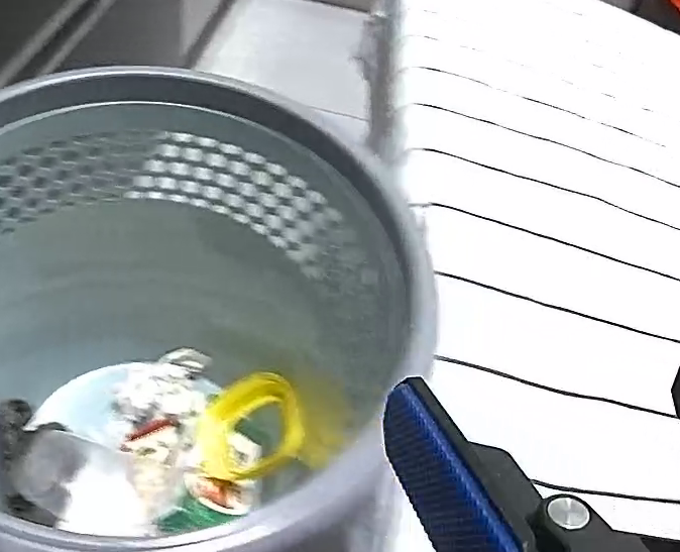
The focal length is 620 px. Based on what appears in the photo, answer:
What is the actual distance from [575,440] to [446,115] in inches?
8.57

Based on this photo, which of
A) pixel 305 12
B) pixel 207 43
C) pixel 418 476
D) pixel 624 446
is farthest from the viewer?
pixel 305 12

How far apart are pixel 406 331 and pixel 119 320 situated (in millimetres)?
266

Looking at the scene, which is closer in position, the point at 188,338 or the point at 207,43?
the point at 188,338

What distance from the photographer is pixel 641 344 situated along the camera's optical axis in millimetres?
300

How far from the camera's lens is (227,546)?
17.8 centimetres

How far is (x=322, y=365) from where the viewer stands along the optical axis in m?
0.367

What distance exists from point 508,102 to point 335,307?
0.197 metres

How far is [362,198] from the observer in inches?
11.95

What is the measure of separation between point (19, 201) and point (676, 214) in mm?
424

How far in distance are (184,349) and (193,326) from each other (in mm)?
27

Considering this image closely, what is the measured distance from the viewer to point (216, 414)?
0.419m

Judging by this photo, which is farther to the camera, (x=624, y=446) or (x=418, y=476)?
(x=624, y=446)

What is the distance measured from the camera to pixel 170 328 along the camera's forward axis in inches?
17.95

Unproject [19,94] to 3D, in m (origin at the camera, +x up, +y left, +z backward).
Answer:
(0.095, 0.165, -0.283)

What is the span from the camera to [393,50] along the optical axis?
18.19 inches

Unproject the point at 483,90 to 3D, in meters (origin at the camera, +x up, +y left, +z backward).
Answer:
(0.125, -0.106, -0.416)

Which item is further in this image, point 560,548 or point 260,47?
point 260,47

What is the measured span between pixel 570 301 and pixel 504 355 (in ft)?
0.191

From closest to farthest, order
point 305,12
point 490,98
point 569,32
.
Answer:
point 490,98 → point 569,32 → point 305,12

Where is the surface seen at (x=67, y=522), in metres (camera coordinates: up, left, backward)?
(-0.168, 0.169, -0.359)

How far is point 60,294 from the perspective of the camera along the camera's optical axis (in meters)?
0.388

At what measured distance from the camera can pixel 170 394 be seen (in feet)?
1.446
